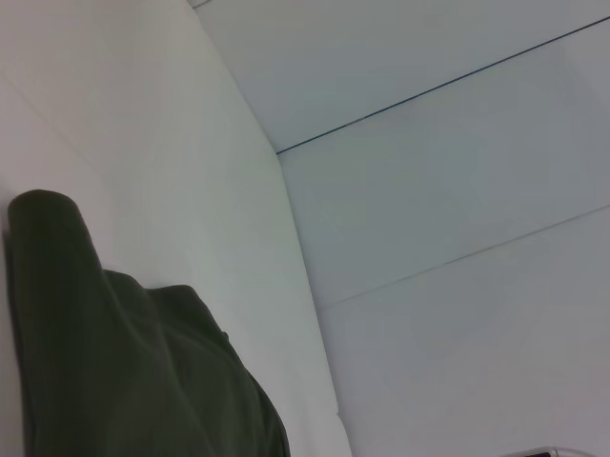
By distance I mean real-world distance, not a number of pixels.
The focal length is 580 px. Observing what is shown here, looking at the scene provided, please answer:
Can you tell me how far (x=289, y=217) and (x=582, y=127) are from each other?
559 millimetres

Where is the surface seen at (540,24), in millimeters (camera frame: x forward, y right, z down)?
(1138, 470, -405)

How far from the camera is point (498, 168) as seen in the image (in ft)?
3.518

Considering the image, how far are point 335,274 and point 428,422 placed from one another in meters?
0.310

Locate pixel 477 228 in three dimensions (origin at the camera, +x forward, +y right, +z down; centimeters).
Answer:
(102.5, 31.3, -0.6)

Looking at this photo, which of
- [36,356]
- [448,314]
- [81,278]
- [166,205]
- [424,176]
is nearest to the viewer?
[36,356]

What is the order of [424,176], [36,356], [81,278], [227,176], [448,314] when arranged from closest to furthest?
[36,356], [81,278], [227,176], [448,314], [424,176]

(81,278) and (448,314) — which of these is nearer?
(81,278)

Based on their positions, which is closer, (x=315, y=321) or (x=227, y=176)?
(x=227, y=176)

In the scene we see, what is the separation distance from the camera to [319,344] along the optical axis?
0.963 meters

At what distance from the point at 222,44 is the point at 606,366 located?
2.565ft

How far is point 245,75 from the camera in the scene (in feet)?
3.474

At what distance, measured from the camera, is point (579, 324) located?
88.2 cm

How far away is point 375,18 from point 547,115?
0.372 meters

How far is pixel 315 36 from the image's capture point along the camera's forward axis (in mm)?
1031

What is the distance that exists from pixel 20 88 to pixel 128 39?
248mm

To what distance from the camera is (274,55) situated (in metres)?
1.041

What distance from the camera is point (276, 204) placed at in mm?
1041

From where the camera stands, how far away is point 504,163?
107.4 centimetres

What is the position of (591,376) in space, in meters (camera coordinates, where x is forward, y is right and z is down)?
(0.836, 0.417, 0.206)

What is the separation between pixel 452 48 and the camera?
1.134m

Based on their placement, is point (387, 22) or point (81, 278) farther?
point (387, 22)

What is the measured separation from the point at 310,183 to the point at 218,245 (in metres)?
0.595
